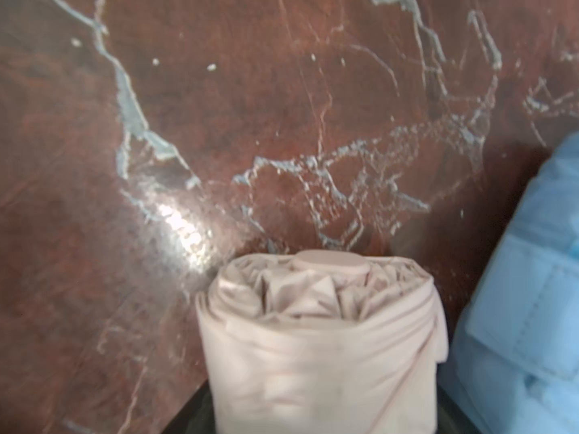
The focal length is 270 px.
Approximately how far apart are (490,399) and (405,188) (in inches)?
2.59

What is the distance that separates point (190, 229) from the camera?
9.2 cm

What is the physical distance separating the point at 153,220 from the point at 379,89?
0.082 m

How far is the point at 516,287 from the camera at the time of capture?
0.069 meters

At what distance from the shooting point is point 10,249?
0.306ft

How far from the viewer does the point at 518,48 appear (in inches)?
3.27

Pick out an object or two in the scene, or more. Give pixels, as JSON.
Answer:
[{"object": "pink umbrella", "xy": [320, 349]}]

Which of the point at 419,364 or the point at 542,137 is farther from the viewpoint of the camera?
the point at 542,137

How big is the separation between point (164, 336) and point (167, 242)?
0.104 ft

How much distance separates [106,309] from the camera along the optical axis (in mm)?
97

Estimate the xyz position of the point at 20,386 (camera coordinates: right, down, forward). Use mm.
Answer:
(-91, 54, 101)

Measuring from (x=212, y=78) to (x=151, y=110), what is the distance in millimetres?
20

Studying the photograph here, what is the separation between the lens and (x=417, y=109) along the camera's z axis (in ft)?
0.283

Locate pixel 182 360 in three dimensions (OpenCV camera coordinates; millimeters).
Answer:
(-38, 48, 100)

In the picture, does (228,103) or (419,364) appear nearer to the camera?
(419,364)

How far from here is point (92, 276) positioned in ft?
0.311

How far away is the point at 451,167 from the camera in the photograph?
8.9 centimetres
